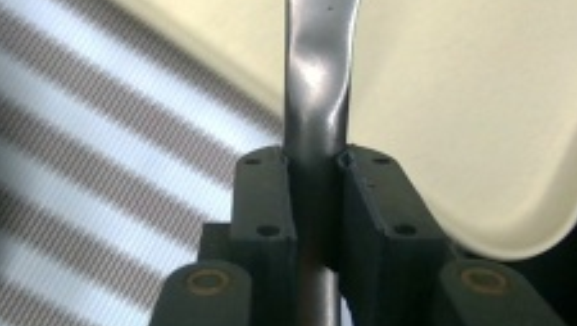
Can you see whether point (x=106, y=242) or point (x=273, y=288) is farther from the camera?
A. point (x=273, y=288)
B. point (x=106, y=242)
B

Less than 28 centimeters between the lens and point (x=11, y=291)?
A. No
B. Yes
B

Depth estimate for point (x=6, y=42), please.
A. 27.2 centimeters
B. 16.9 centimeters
B

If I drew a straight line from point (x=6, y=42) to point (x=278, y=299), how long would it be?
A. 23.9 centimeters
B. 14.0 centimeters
B

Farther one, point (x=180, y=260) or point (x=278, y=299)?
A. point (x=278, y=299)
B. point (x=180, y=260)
B

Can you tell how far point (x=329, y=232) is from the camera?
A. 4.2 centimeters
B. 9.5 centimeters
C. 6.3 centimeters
B

